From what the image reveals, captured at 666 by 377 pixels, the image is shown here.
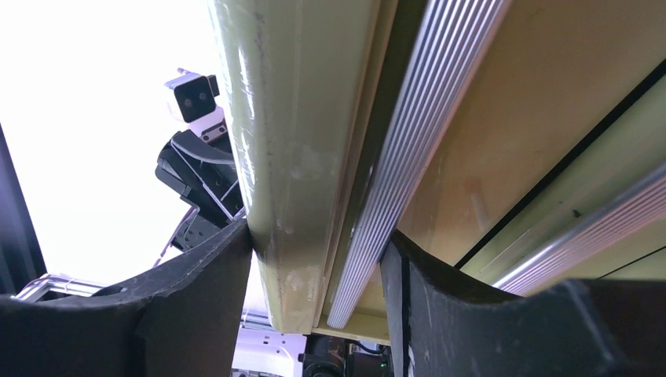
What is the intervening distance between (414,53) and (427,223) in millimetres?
90

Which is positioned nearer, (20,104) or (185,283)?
(185,283)

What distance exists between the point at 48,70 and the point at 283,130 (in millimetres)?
847

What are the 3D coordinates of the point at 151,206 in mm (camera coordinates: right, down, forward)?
(-435, 50, 820)

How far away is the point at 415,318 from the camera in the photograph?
7.8 centimetres

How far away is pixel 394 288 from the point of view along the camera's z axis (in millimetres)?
108

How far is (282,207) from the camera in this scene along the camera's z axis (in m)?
0.105

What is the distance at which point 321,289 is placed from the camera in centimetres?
15.7

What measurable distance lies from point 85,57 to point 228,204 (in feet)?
1.918

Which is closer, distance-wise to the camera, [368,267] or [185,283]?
[185,283]

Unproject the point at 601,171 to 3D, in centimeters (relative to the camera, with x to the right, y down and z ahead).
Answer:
(8.7, -0.5, 10.6)

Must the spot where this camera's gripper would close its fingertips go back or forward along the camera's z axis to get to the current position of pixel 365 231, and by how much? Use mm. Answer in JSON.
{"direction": "back", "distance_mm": 34}

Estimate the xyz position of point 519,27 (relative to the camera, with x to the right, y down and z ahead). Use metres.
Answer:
(0.046, -0.039, 0.081)

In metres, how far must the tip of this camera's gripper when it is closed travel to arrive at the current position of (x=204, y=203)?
0.325

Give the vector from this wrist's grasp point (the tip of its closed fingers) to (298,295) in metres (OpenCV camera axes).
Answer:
(-0.009, 0.034, 0.011)

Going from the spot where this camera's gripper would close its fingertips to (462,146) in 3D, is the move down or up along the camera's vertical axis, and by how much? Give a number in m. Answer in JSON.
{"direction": "up", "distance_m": 0.031}

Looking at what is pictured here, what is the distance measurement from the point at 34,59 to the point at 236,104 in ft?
2.798

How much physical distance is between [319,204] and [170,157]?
14.24 inches

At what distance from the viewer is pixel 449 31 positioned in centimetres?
6.3

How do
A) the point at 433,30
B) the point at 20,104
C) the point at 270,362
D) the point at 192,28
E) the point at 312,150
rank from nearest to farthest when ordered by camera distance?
the point at 433,30, the point at 312,150, the point at 270,362, the point at 192,28, the point at 20,104

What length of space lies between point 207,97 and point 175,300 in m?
0.336

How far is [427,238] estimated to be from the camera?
5.97 inches

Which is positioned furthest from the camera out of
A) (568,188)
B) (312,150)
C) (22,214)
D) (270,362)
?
(22,214)

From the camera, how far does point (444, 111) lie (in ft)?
0.254

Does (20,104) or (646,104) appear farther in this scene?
(20,104)

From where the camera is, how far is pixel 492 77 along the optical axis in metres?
0.093

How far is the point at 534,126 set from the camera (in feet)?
0.344
